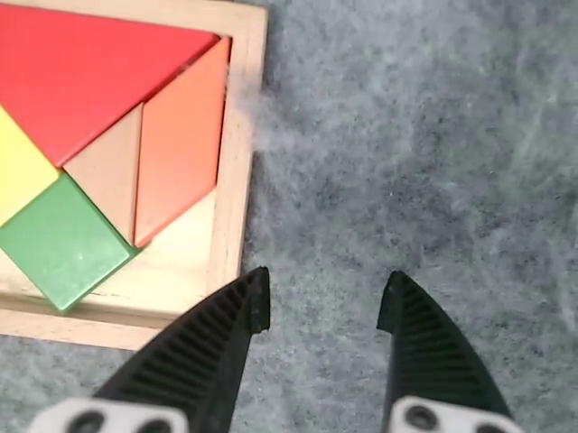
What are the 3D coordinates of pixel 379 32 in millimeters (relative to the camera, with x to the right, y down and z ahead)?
(33, -63, 143)

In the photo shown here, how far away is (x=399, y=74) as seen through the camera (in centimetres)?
14.5

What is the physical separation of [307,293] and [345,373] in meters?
0.036

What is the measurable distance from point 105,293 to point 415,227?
0.123 m

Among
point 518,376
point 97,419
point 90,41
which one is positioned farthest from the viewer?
point 518,376

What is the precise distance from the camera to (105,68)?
0.466 feet

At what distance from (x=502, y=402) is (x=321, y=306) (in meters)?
0.084

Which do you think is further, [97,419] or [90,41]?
[90,41]

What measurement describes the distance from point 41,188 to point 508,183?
170mm

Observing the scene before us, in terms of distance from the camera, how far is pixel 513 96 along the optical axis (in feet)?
0.477

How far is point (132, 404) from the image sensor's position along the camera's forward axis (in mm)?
77

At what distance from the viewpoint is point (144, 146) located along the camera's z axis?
0.145 meters

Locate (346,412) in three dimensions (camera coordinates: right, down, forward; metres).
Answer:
(0.025, 0.081, 0.166)

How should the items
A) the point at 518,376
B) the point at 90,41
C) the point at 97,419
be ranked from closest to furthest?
the point at 97,419 < the point at 90,41 < the point at 518,376

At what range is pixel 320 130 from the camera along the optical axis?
0.488ft

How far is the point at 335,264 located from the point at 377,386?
0.053 m

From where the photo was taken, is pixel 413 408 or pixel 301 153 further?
pixel 301 153

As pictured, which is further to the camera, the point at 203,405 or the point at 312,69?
the point at 312,69

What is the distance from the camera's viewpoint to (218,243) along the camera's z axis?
5.97 inches

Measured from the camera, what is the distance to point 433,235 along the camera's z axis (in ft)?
0.504

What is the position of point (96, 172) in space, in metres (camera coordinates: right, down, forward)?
(-0.068, -0.014, 0.149)

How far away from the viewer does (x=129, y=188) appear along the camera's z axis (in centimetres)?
14.9

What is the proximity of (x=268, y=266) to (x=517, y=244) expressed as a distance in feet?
0.306
